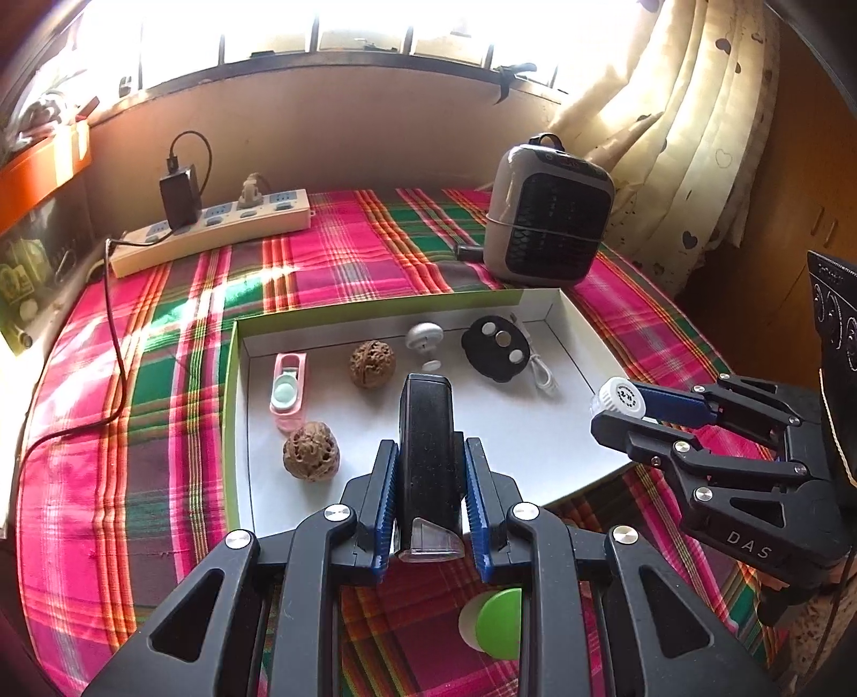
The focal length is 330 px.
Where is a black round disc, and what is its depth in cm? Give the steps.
Location: (496, 349)
Opposite edges: (473, 321), (518, 374)
Span in the image = √((518 - 473)² + (374 - 321)²) = 70 px
True span ≈ 4.7 cm
Depth = focal length · true span / span in the image = 330 · 4.7 / 70 = 22.2 cm
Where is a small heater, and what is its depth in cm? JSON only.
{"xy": [549, 215], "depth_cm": 25.0}
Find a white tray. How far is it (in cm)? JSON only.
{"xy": [541, 435], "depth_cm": 19.9}
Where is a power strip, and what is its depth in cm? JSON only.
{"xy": [215, 228], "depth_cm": 27.8}
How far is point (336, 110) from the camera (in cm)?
36.5
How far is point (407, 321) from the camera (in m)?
0.225
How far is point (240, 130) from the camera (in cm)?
33.0
